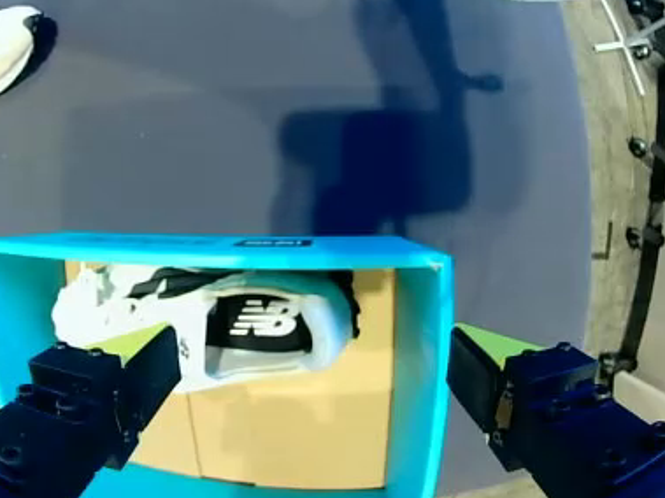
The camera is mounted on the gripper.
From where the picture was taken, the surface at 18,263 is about 0.263 m away.
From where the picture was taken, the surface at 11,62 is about 0.279 m away.
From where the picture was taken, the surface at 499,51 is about 0.330 m away.
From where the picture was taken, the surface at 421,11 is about 0.324 m away.
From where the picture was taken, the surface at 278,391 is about 0.354 m away.
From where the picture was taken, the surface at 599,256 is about 1.162 m away.
